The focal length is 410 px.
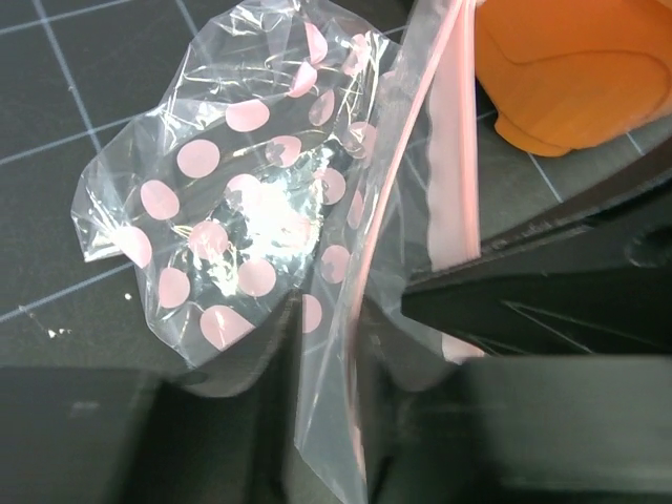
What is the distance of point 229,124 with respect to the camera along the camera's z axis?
1.025 feet

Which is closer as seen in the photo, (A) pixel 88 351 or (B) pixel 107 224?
(A) pixel 88 351

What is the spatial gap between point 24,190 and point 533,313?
327 mm

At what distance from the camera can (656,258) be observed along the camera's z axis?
0.081 metres

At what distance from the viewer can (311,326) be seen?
11.22 inches

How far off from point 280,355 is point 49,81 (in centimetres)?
33.2

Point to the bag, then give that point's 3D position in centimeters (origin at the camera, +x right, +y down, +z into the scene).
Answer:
(281, 215), at (-4.0, -2.8, 30.1)

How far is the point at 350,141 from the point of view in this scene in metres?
0.325

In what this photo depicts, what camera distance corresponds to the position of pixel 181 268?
0.282m

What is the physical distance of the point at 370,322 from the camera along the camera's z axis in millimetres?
115

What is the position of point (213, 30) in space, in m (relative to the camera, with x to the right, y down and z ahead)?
(-0.103, -0.186, 0.340)

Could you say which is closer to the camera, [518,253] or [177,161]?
[518,253]

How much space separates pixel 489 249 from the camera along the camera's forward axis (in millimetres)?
122

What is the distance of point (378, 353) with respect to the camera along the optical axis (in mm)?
92

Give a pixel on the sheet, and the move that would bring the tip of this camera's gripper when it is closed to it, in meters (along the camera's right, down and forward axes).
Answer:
[240,222], offset (-0.065, -0.041, 0.145)

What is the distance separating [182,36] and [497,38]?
24.9 cm

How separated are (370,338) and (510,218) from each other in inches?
10.61

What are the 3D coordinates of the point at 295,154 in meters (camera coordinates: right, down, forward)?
(-0.031, -0.075, 0.313)

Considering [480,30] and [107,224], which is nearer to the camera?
[107,224]
